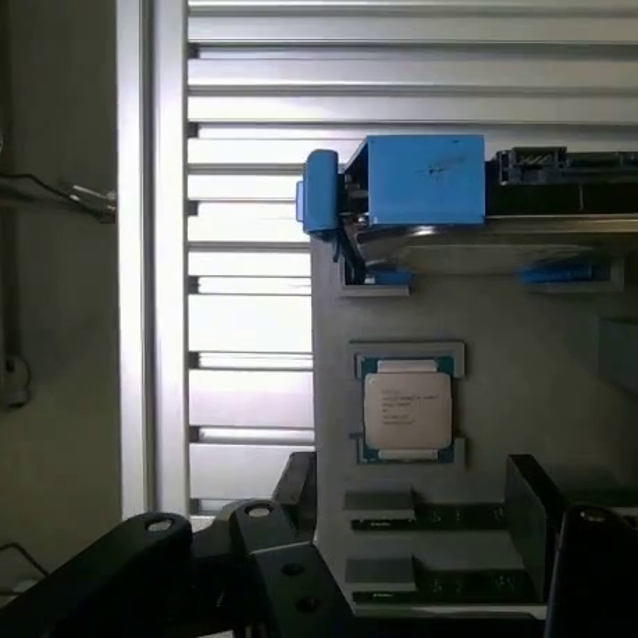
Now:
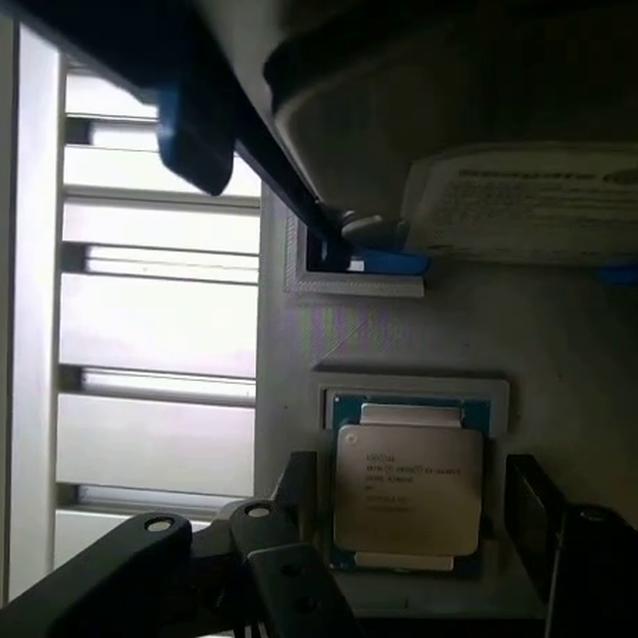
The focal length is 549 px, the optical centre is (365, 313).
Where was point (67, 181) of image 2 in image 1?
[189, 239]
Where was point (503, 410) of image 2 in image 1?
[461, 360]
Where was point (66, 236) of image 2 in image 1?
[190, 272]
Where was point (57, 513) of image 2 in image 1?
[190, 446]
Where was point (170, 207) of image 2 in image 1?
[251, 251]
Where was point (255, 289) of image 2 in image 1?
[308, 298]
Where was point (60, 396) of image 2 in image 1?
[190, 372]
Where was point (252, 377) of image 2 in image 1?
[307, 352]
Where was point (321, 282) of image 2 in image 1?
[350, 290]
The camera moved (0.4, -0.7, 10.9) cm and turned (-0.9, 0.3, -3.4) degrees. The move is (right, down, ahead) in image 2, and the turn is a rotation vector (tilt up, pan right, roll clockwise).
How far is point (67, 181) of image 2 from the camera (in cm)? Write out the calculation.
Same point in image 1: (189, 239)
Lens distortion: small
Without the rotation = (189, 239) rotated by (0.9, -0.3, 3.4) degrees = (190, 220)
Shift in x = 190 − 67 = 123 px
Pixels from centre = 190 − 365 = -175 px
Depth = (focal length × move right − pixels from centre × move ahead) / shift = (549 × 0.4 − (-175) × 10.9) / 123 = (219.6 − (-1907.5)) / 123 = 2127.1 / 123 = 17.3 cm
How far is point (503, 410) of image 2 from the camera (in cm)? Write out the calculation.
Same point in image 1: (461, 360)
Lens distortion: small
Without the rotation = (461, 360) rotated by (0.9, -0.3, 3.4) degrees = (455, 357)
Shift in y = 357 − 410 = -53 px
Pixels from centre = 357 − 313 = 44 px
Depth = (focal length × move down − pixels from centre × move ahead) / shift = (549 × (-0.7) − 44 × 10.9) / (-53) = (-384.3 − 479.6) / (-53) = -863.9 / (-53) = 16.3 cm
